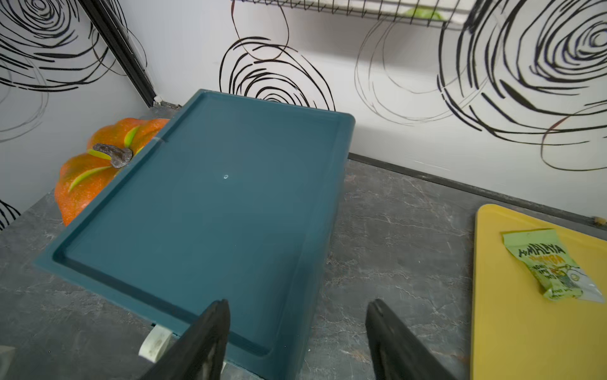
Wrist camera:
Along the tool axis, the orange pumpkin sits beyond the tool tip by 235 mm.
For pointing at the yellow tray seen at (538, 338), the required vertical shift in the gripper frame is down.
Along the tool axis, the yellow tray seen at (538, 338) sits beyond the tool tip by 111 mm.
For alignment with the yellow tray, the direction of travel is right.
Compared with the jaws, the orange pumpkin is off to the left.
